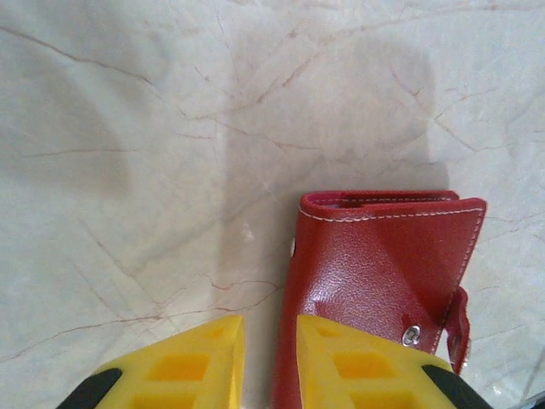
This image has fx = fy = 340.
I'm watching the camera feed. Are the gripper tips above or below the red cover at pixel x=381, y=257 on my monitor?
below
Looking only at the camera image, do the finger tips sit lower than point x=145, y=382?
nope
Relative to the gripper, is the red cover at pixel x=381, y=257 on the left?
nope
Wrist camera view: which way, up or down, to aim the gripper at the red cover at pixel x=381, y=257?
up
